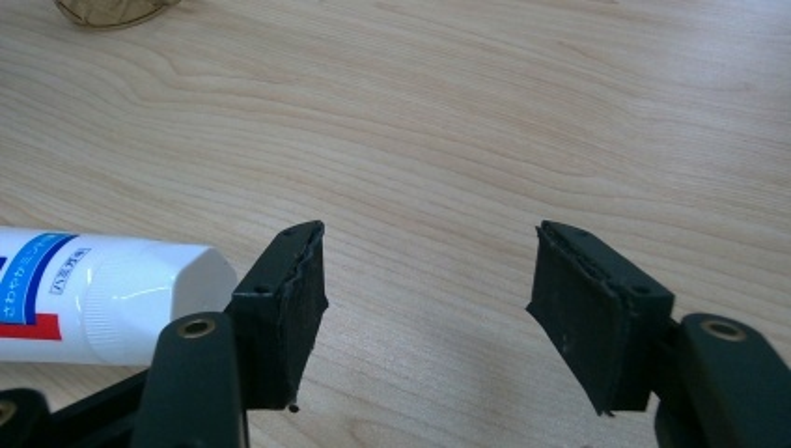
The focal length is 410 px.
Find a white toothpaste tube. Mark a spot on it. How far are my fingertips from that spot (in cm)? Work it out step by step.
Where the fingertips would meet: pixel (426, 247), depth ~ 11.2 cm
White toothpaste tube: pixel (94, 288), depth ~ 11.1 cm
Forward = object depth - fingertip depth = 11.1 - 11.2 = -0.1 cm
Right of the fingertips ~ -9.1 cm
Down from the fingertips ~ 1.1 cm
Total distance = sqrt(forward**2 + right**2 + down**2) = sqrt((-0.1)**2 + (-9.1)**2 + 1.1**2) = 9.2 cm
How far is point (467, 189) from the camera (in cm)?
17.4
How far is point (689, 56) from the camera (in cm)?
22.2
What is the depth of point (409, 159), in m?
0.185
